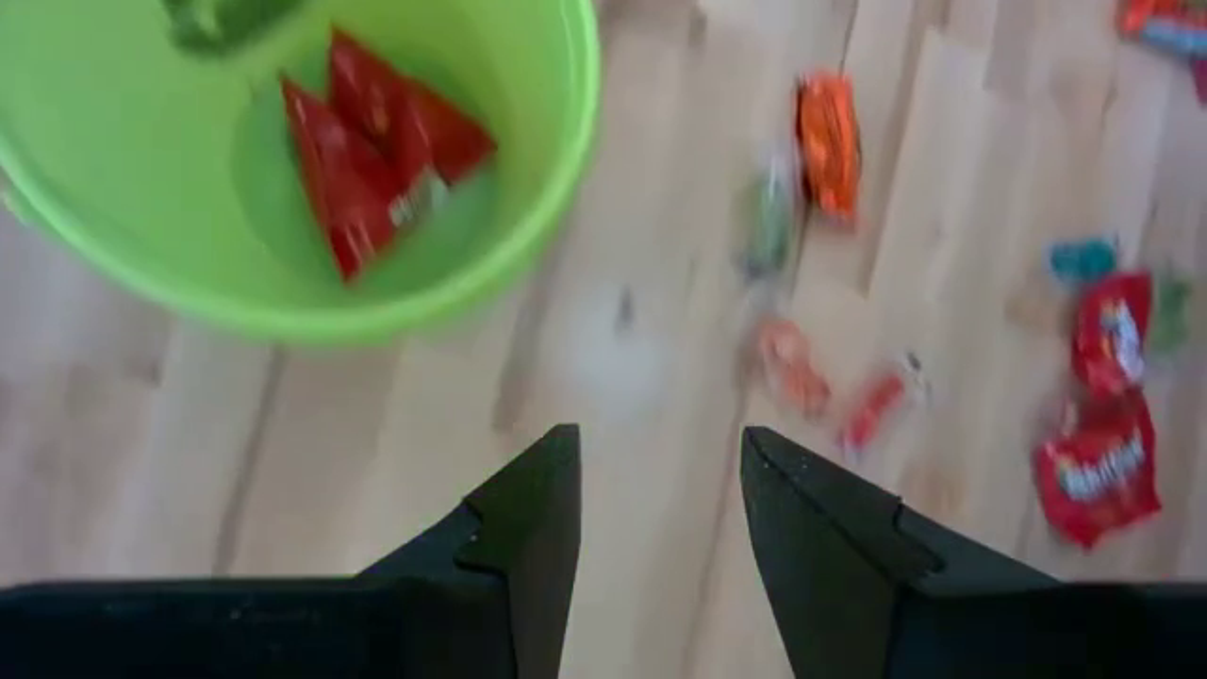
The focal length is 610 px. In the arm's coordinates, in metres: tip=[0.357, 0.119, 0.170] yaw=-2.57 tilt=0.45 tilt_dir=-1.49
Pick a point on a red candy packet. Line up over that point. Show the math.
Red candy packet: pixel (1096, 461)
Spot straight below the gripper: (547, 405)
Gap right in the picture: about 0.312 m
Gap up in the picture: about -0.036 m
Picture right, in the arm's axes = (cos(yaw), sin(yaw)) = (cos(-2.57), sin(-2.57)) = (-0.841, -0.541)
Picture up, in the arm's axes = (-sin(yaw), cos(yaw)) = (0.541, -0.841)
Move = gap right * picture right + gap up * picture up = 0.312 * (-0.841, -0.541) + (-0.036) * (0.541, -0.841) = (-0.282, -0.139) m
Goal = tip + move = (0.357, 0.119) + (-0.282, -0.139) = (0.075, -0.020) m
Distance to move = sqrt((-0.282)^2 + (-0.139)^2) = 0.314 m
Lined up to begin with (within 0.02 m)? 0.314 >= 0.02, so no
